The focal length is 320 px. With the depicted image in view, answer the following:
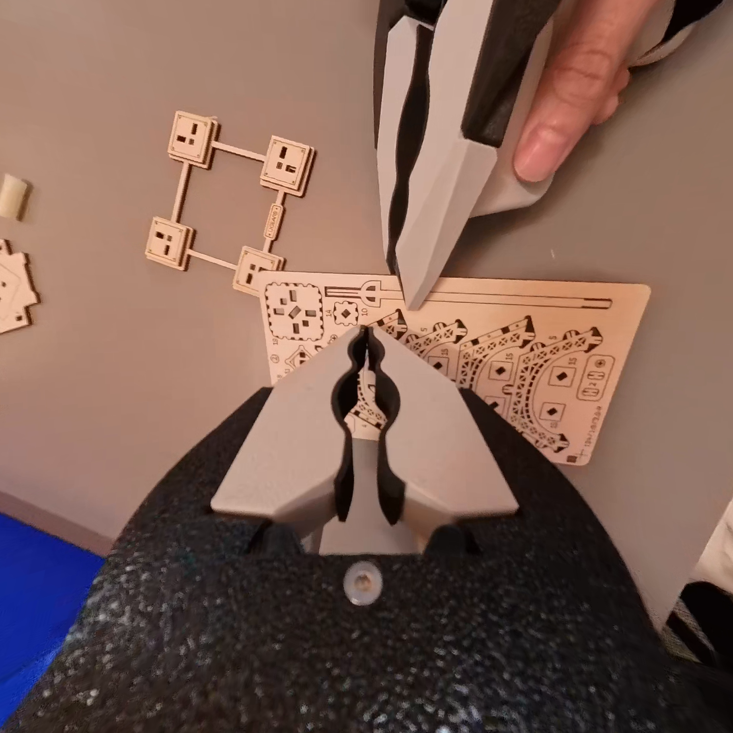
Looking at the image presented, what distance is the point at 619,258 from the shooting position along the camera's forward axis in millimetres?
152

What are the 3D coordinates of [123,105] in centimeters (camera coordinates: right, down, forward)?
(-14.3, -15.4, 18.7)

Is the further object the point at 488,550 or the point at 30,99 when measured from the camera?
the point at 30,99

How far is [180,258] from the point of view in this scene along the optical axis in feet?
0.61

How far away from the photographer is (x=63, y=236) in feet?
0.67

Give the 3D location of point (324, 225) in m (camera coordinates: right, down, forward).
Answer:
(-0.023, -0.078, 0.175)

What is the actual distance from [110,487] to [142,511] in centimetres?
20.9

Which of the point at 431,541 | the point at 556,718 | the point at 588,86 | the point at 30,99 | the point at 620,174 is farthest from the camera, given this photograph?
the point at 30,99

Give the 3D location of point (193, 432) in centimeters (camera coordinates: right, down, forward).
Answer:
(-11.0, 4.2, 20.4)

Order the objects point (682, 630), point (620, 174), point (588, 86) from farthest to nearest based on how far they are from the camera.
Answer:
point (682, 630), point (620, 174), point (588, 86)

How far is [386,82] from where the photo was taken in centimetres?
12.8

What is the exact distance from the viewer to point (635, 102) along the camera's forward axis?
0.472 ft

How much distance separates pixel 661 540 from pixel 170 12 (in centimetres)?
38.3

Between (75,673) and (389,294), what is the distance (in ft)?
0.45

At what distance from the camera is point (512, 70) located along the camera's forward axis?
0.269 ft

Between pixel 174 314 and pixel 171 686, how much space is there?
196mm

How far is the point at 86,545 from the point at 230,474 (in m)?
0.25

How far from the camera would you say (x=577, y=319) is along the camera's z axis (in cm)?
13.9

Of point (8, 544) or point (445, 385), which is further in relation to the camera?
point (8, 544)

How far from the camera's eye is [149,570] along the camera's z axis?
55 millimetres

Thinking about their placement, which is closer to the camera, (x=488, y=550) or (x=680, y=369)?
(x=488, y=550)

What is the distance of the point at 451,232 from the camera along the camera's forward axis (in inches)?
4.57

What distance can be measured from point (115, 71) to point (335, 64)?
13.3cm
